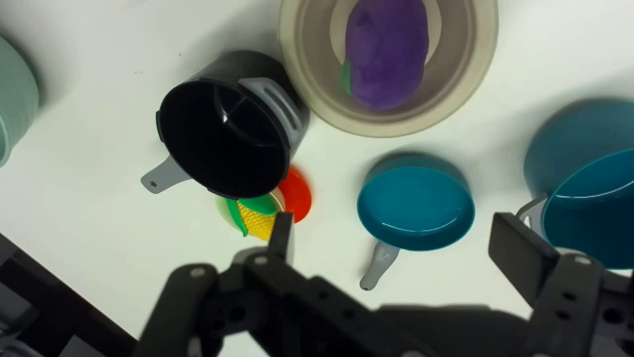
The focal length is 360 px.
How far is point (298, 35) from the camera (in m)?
0.28
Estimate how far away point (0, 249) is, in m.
2.11
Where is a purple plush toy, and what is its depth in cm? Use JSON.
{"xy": [386, 32], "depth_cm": 23.9}
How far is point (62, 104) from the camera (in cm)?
42.2
